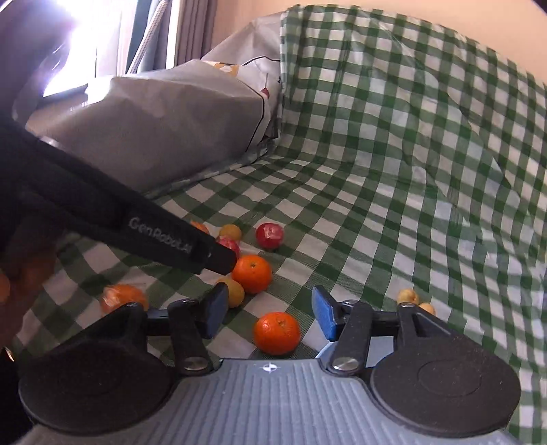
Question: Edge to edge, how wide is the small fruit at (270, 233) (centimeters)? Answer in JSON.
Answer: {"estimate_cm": 3.2}

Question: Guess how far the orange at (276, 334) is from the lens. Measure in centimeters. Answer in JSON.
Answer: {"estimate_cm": 18.9}

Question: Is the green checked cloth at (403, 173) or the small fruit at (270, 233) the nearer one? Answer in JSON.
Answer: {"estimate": "small fruit"}

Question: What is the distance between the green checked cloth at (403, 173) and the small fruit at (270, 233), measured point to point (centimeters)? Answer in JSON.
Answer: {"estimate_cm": 32.3}

